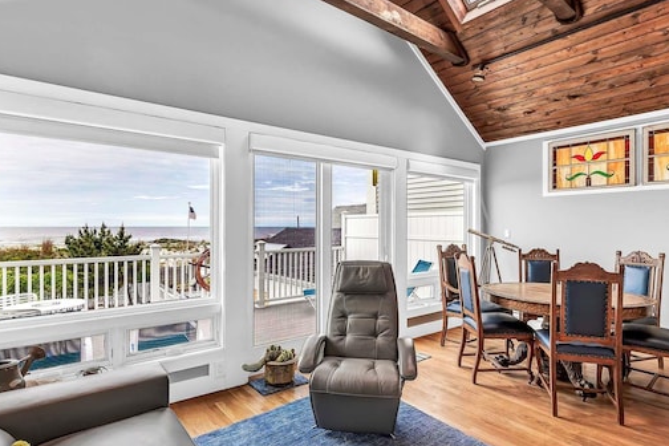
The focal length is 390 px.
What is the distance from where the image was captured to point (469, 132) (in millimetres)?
5462

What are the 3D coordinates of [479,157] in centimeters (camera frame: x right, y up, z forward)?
(211, 94, 561)

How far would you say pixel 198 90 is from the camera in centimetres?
318

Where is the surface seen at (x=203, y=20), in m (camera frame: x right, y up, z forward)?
(-1.04, 1.61, 3.20)

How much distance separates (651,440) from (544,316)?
970 mm

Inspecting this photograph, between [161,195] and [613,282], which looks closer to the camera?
[613,282]

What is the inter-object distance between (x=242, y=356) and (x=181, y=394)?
0.54 meters

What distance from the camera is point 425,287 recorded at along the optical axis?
5.18 metres

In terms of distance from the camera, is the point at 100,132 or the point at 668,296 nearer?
the point at 100,132

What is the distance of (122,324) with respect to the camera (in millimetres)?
2873

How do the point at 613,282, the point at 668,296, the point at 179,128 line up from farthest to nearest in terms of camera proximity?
the point at 668,296 > the point at 179,128 > the point at 613,282

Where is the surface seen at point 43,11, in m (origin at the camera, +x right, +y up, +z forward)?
(-1.84, 1.34, 2.57)

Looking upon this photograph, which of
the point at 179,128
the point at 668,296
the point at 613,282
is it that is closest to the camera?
the point at 613,282

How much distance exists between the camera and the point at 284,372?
329cm

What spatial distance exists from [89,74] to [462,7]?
3549mm

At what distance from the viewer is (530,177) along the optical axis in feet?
16.9

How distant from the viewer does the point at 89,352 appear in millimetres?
2832

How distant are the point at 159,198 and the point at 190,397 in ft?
5.25

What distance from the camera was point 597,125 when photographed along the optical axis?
4500mm

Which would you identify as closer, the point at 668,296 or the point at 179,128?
the point at 179,128

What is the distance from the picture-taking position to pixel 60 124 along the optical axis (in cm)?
263

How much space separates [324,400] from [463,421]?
1030mm

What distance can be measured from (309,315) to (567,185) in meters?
3.54
